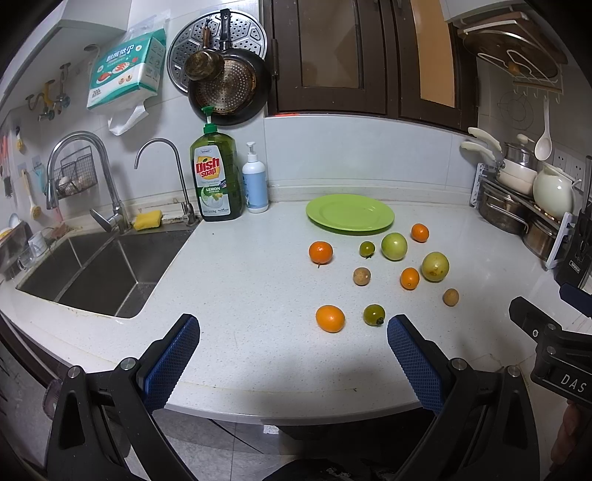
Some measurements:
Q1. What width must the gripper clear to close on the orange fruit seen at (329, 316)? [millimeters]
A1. Around 37 mm.

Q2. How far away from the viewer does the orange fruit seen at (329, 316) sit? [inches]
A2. Around 10.4 in.

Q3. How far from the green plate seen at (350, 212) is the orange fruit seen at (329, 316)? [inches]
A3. Around 14.3 in.

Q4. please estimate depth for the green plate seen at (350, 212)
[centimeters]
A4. Around 56.5 cm.

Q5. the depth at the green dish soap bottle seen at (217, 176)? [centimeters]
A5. Around 50.1 cm.

